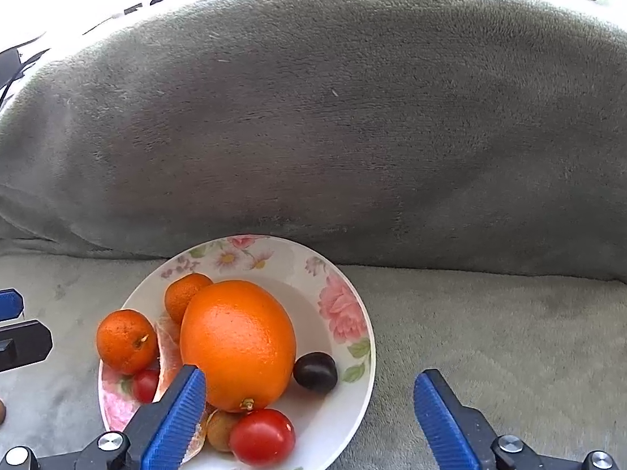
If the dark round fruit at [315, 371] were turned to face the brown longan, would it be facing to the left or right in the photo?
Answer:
left
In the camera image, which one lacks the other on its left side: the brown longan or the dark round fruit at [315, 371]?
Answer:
the brown longan
